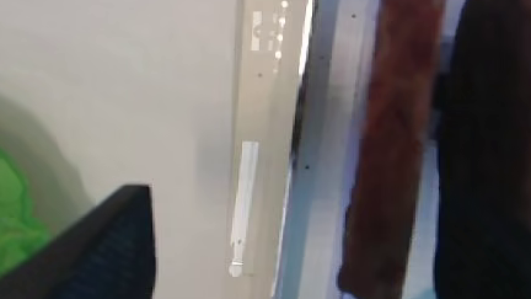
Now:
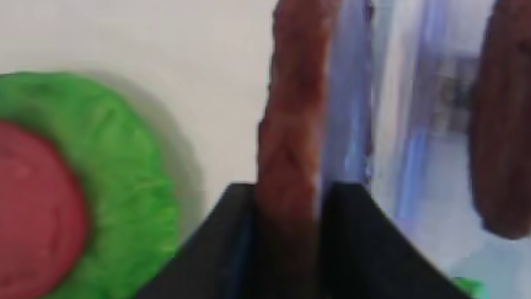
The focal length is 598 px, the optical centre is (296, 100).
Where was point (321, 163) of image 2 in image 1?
moved
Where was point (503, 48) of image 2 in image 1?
[505, 55]
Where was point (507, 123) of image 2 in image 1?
[520, 177]
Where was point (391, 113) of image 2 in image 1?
[340, 117]
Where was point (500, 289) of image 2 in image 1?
out of view
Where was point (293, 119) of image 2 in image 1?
moved
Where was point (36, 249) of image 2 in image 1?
out of view
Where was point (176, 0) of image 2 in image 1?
out of view
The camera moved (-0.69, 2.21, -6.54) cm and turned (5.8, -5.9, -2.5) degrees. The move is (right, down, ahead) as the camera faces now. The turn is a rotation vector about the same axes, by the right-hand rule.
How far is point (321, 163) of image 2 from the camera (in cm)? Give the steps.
Same point in image 1: it moved, so can't triangulate
Depth by eye ≈ 10.3 cm
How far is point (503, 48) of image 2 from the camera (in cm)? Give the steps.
Same point in image 1: (505, 55)
Lens distortion: small
With the camera's turn undone = (505, 55) rotated by (-5.8, 5.9, 2.5) degrees = (577, 126)
Shift in y = 126 − 48 = 78 px
Pixels from centre = 126 − 100 = 26 px
Depth = (focal length × move down − pixels from centre × move ahead) ÷ shift = (598 × 2.21 − 26 × (-6.54)) ÷ 78 = (1321.58 − (-170.04)) ÷ 78 = 1491.62 ÷ 78 = 19.1 cm
